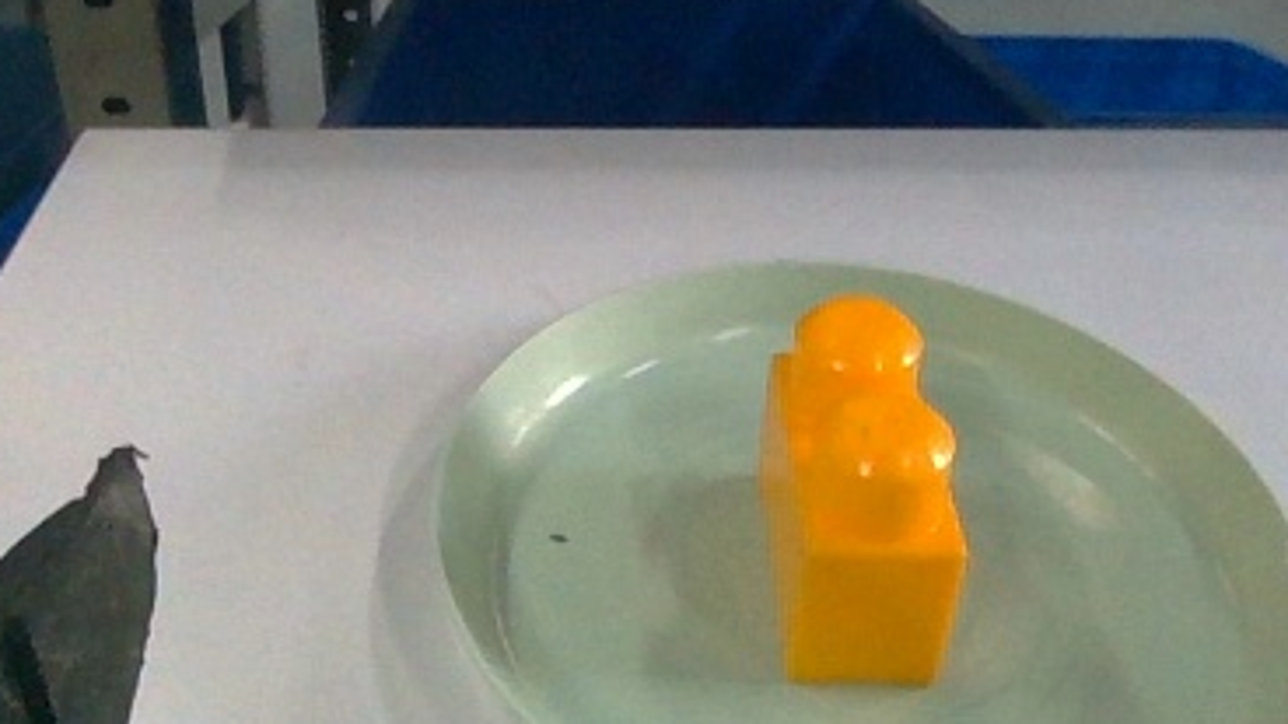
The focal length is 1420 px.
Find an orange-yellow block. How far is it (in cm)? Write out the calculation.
Pixel: (855, 466)
Edge pixels: (837, 297), (884, 679)
Apparent span = √((884 - 837)² + (679 - 297)²) = 385 px
Real span ≈ 7.7 cm
Distance = focal length × real span / apparent span = 1420 × 7.7 / 385 = 28.4 cm
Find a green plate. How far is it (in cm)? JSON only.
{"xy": [1118, 694], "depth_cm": 28.4}
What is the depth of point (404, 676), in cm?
28.7
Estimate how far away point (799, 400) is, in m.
0.287
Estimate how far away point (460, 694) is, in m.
0.283
